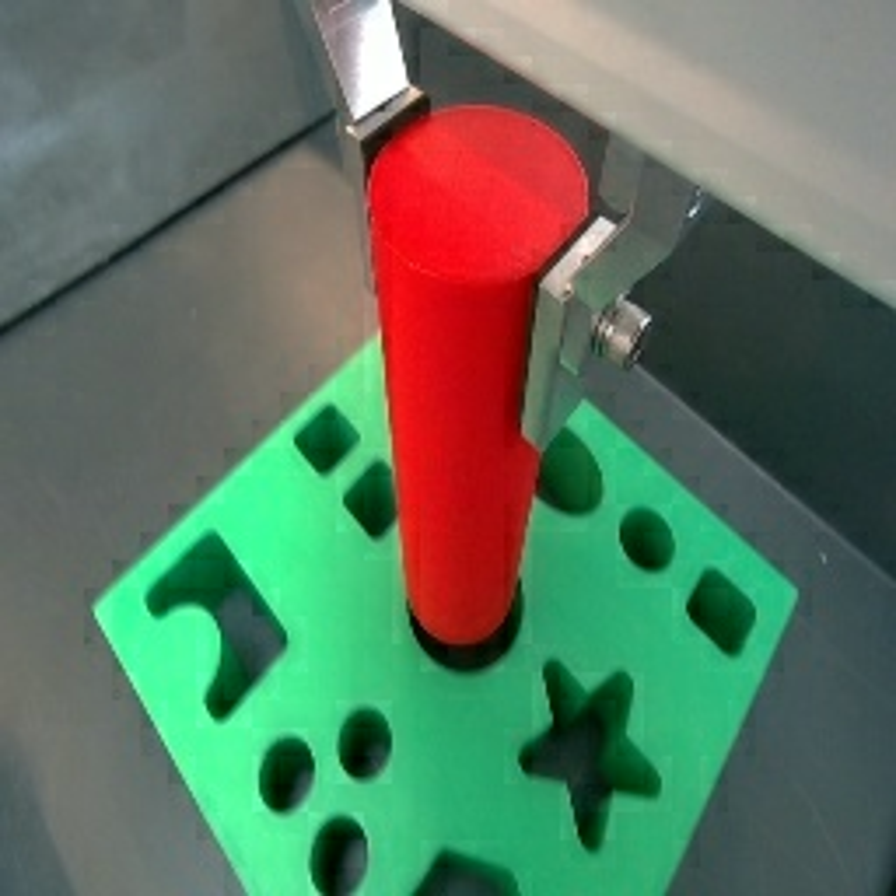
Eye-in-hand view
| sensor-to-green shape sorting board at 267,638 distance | 28.7 centimetres |
